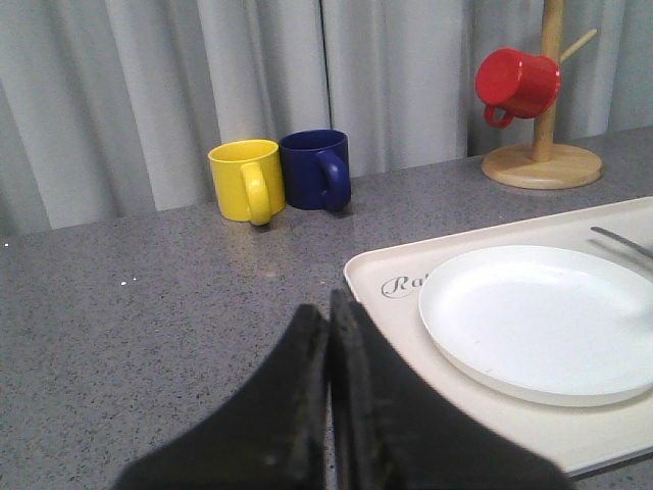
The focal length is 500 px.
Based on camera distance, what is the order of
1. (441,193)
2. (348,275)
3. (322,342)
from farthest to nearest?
1. (441,193)
2. (348,275)
3. (322,342)

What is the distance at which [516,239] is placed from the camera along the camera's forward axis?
20.36 inches

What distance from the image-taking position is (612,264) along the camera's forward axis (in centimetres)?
42.1

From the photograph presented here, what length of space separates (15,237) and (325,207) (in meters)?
0.412

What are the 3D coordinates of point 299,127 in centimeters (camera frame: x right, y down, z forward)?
(-3.8, -13.0, 68.3)

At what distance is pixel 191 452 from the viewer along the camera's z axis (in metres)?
0.060

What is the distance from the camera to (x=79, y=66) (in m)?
0.630

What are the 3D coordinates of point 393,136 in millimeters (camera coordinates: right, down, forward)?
(95, -124, 724)

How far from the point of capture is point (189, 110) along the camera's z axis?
0.666 m

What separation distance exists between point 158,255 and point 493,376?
0.392m

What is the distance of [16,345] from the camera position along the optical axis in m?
0.448

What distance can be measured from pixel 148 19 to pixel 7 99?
7.70 inches

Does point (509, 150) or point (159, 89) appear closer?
point (159, 89)

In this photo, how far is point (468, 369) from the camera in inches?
13.75

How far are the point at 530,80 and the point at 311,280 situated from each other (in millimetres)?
331

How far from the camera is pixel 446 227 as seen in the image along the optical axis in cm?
56.0

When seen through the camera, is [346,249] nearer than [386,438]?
No

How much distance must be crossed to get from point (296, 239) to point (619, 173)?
0.421 metres

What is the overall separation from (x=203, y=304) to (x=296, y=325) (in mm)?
386

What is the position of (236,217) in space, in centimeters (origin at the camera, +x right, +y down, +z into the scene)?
(-11.6, -0.5, 63.3)

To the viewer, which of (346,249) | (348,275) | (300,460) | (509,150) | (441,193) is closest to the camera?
(300,460)

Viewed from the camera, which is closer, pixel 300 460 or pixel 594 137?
pixel 300 460

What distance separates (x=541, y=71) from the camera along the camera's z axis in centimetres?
56.9
